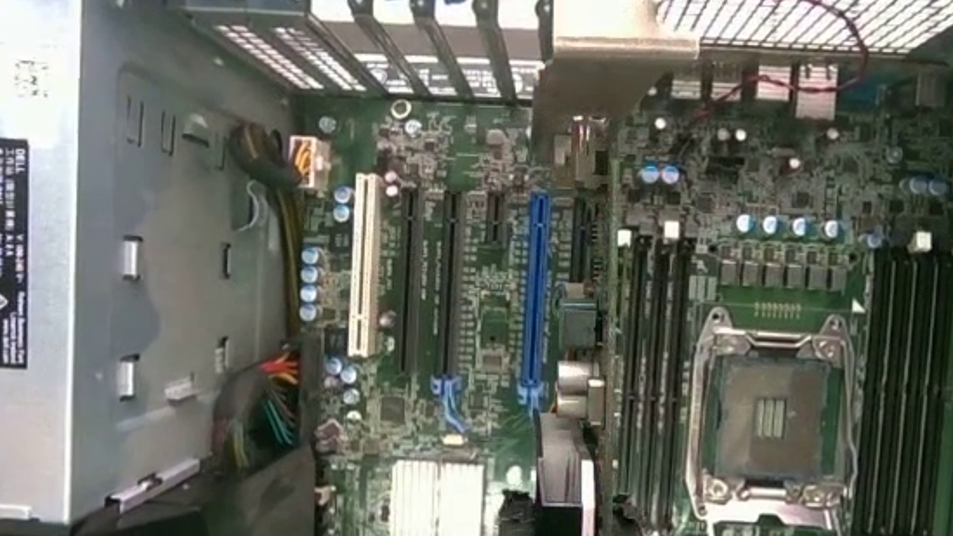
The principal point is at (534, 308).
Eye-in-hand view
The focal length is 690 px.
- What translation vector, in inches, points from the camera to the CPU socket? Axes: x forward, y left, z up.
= (12.9, -4.4, -2.5)
